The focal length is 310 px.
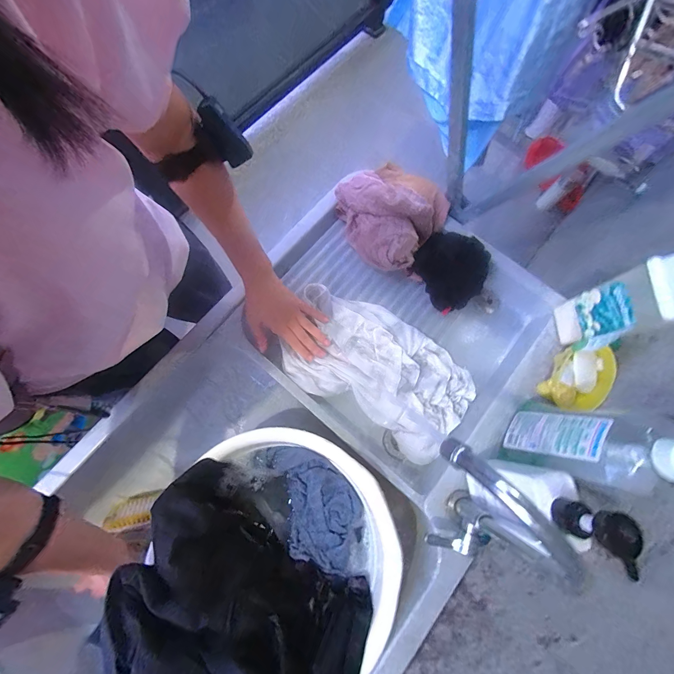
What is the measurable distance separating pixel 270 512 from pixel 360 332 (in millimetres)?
361

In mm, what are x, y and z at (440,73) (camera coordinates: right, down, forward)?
(249, -635, 734)

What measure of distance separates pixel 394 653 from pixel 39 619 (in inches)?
21.12

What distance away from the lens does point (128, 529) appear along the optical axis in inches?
21.78

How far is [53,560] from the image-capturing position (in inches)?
15.53

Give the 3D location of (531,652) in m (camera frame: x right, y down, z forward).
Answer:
(0.195, 0.317, 0.326)

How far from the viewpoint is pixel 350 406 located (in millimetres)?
564

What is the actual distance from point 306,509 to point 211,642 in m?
0.194

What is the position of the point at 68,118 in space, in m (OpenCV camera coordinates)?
(-0.132, -0.107, 0.146)

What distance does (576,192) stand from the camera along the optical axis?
1452 millimetres

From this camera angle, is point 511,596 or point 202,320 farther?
point 202,320

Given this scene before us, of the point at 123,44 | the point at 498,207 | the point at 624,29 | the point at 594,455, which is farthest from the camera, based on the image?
the point at 498,207

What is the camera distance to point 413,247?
55.6cm

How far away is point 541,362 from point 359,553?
0.443 m

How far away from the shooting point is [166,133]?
1.108 ft

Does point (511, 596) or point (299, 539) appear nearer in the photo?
point (511, 596)

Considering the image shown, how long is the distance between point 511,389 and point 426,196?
36.7cm

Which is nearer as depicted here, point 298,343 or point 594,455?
point 594,455

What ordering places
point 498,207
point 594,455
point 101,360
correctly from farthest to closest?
point 498,207
point 101,360
point 594,455

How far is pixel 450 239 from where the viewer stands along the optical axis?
585mm

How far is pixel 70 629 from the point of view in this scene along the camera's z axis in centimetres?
49.5

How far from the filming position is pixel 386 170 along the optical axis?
0.571 m

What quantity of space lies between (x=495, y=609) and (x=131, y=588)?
0.463m
